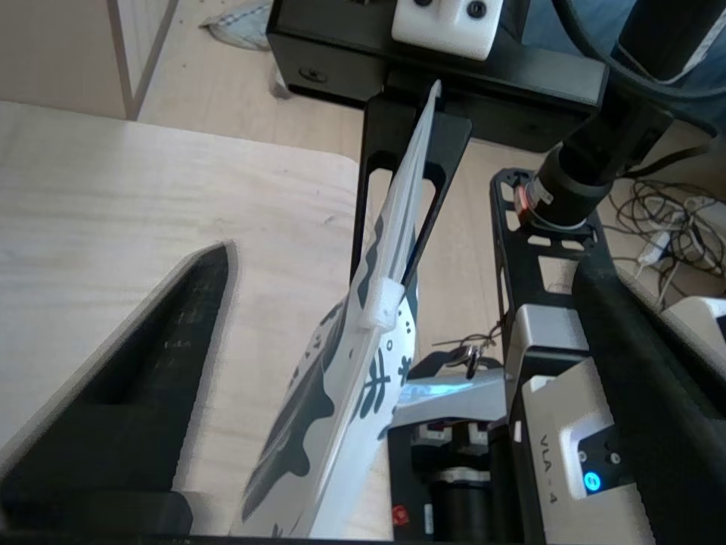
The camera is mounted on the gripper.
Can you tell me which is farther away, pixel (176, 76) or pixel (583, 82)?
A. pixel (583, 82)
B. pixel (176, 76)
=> B. pixel (176, 76)
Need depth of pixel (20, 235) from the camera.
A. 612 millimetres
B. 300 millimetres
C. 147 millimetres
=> B. 300 millimetres
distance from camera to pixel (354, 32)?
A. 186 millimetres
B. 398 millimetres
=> A. 186 millimetres
